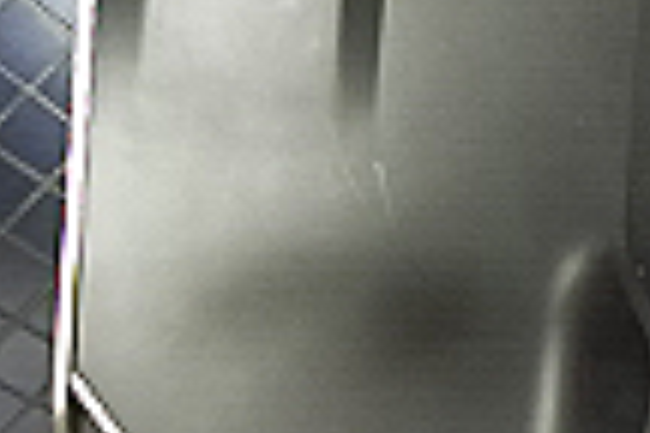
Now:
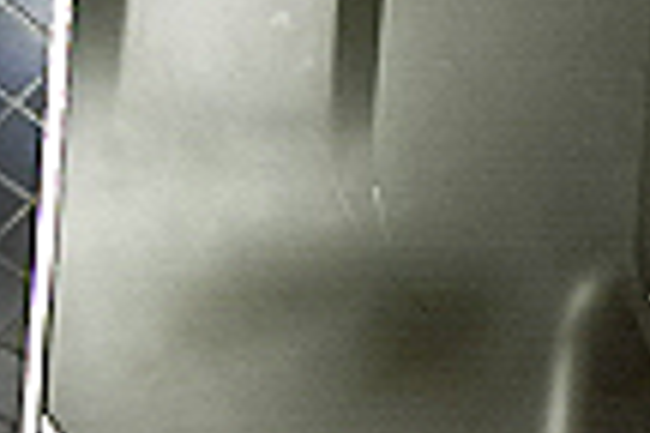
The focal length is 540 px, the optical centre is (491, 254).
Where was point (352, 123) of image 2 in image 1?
[356, 99]
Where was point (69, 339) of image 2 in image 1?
[97, 304]
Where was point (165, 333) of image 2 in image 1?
[183, 296]
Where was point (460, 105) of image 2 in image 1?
[458, 85]
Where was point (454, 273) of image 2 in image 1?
[452, 244]
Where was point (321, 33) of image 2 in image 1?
[327, 15]
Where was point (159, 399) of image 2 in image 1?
[178, 358]
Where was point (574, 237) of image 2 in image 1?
[566, 211]
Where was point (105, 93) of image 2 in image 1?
[128, 70]
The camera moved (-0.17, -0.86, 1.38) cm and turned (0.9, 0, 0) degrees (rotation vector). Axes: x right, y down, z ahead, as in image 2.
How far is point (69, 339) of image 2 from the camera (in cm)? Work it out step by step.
Match in image 1: (97, 304)
Lens distortion: small
Without the rotation = (97, 304) rotated by (-0.9, 0, 0) degrees = (96, 313)
Parallax in x = 96 − 69 = 27 px
Pixels from centre = 96 − 491 = -395 px
Depth = (focal length × move right − pixels from centre × move ahead) ÷ parallax = (540 × (-0.17) − (-395) × 1.38) ÷ 27 = (-91.8 − (-545.1)) ÷ 27 = 453.3 ÷ 27 = 16.8 cm
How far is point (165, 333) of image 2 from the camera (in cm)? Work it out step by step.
Match in image 1: (183, 296)
Lens distortion: small
Without the rotation = (183, 296) rotated by (-0.9, 0, 0) degrees = (183, 305)
Parallax in y = 305 − 333 = -28 px
Pixels from centre = 305 − 254 = 51 px
Depth = (focal length × move down − pixels from centre × move ahead) ÷ parallax = (540 × (-0.86) − 51 × 1.38) ÷ (-28) = (-464.4 − 70.38) ÷ (-28) = -534.78 ÷ (-28) = 19.1 cm
